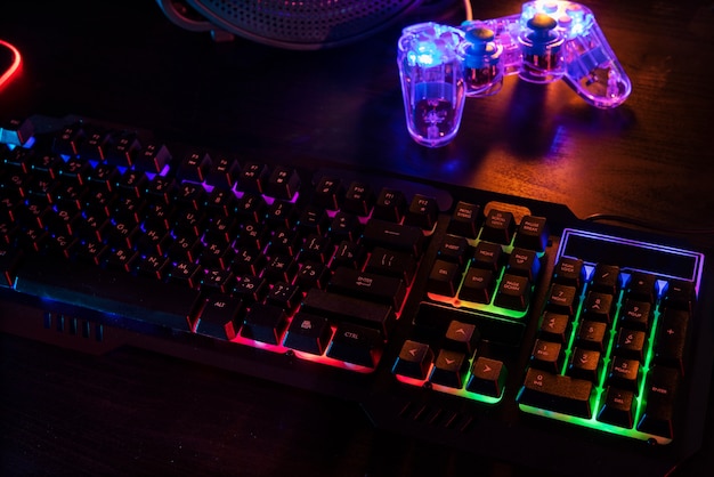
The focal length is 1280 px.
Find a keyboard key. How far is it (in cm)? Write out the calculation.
Location: (349, 309)
Edge pixels: (305, 299), (392, 320)
Apparent span = sqrt((392 - 305)^2 + (320 - 299)^2) = 89 px
True span: about 4.8 cm
Distance = focal length * true span / apparent span = 1280 * 4.8 / 89 = 69.0 cm
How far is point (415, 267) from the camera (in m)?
0.701
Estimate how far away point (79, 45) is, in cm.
94.9
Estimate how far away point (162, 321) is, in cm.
70.5
